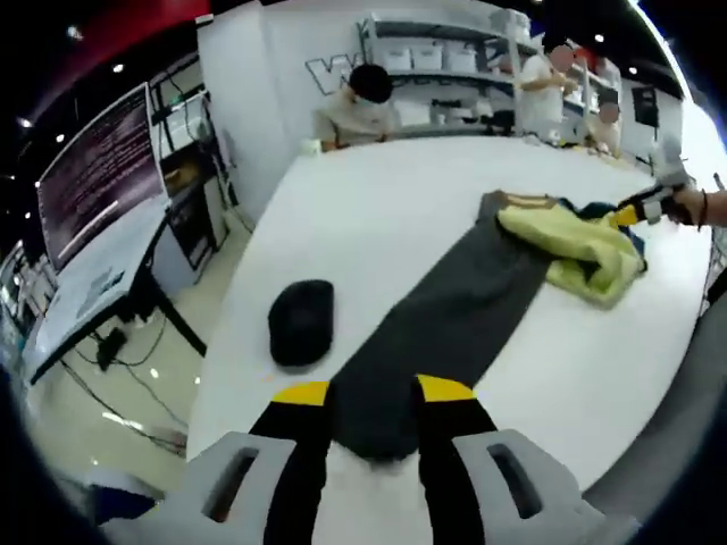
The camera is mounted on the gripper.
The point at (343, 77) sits 98.9 cm from the camera.
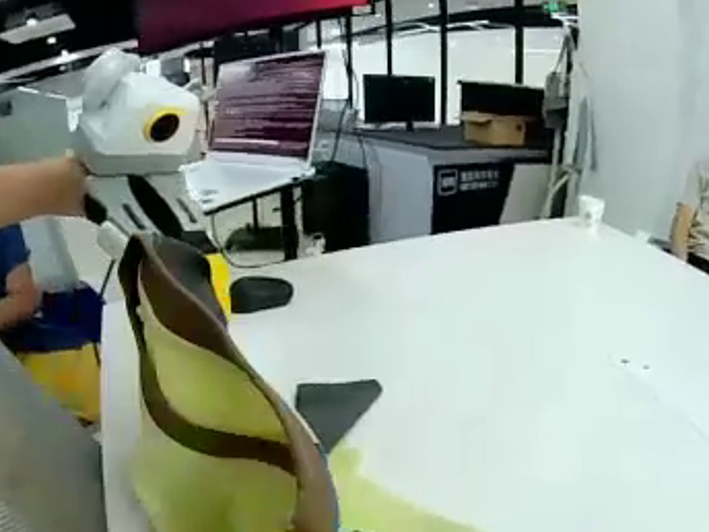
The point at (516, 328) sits 55.3 cm from the camera.
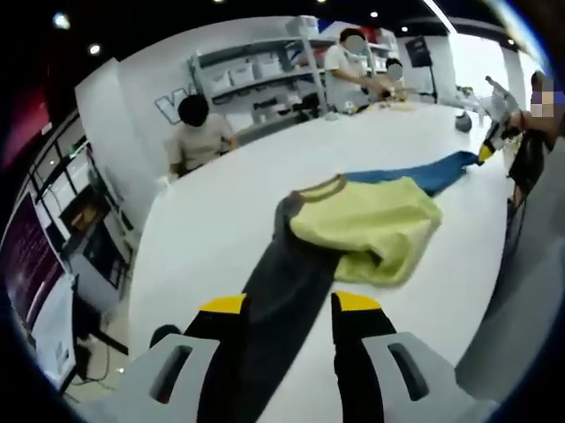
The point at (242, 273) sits 29.2 cm from the camera.
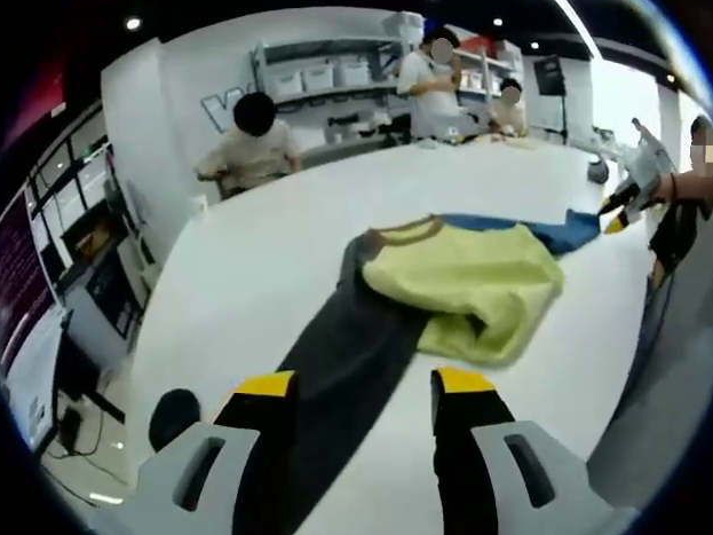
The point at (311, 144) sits 209.3 cm from the camera.
